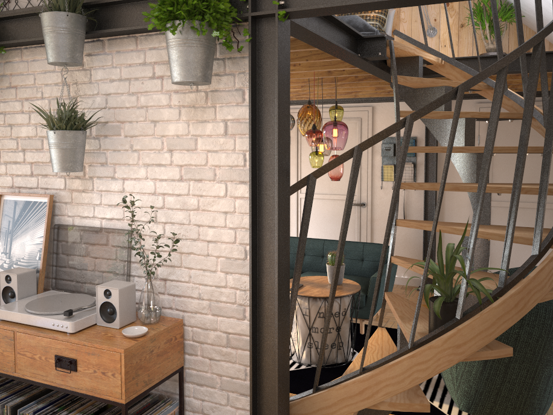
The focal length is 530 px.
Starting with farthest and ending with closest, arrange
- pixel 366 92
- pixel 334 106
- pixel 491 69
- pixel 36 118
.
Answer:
pixel 366 92 → pixel 334 106 → pixel 36 118 → pixel 491 69

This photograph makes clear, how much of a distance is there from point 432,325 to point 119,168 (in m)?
1.74

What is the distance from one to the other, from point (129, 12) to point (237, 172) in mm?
957

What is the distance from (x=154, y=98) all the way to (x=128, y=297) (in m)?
0.96

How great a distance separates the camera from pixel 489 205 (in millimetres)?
3111

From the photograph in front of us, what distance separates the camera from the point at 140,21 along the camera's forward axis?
2532 millimetres

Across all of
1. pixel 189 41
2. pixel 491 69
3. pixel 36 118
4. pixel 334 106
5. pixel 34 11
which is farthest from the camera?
pixel 334 106

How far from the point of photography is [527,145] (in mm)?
2443

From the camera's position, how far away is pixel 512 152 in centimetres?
327

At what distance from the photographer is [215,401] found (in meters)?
2.62

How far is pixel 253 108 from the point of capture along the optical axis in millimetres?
2298

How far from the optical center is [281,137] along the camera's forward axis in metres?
2.27

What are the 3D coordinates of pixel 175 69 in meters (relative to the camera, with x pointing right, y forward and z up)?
(-0.42, 2.22, 0.58)

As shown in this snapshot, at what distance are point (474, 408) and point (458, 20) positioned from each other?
457cm

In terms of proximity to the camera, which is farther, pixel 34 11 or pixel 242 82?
pixel 34 11

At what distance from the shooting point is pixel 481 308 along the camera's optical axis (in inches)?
96.3

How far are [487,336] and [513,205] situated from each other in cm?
60

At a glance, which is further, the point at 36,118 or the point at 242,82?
the point at 36,118

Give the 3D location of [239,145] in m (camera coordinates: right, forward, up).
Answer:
(-0.17, 2.42, 0.28)

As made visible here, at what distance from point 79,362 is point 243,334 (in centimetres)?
72

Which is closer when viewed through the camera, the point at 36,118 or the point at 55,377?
the point at 55,377

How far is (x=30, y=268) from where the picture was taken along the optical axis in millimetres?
2915

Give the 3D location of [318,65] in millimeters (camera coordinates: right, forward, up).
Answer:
(323, 4074, 1093)
